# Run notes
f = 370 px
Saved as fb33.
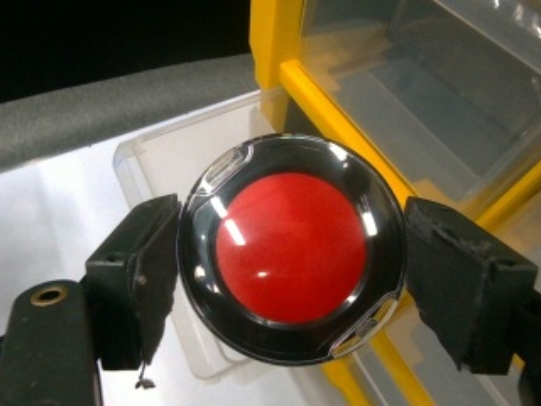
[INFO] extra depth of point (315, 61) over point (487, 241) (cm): 10.3
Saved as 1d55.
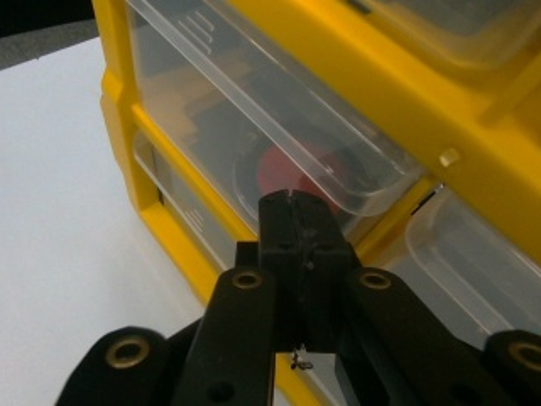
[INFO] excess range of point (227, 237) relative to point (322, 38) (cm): 9.6
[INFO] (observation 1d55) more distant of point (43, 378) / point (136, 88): point (43, 378)
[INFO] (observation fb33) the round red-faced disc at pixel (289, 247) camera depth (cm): 8.4
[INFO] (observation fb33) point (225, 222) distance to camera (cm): 8.5
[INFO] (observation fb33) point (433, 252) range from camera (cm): 8.0
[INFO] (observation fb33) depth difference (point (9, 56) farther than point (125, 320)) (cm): 95.0
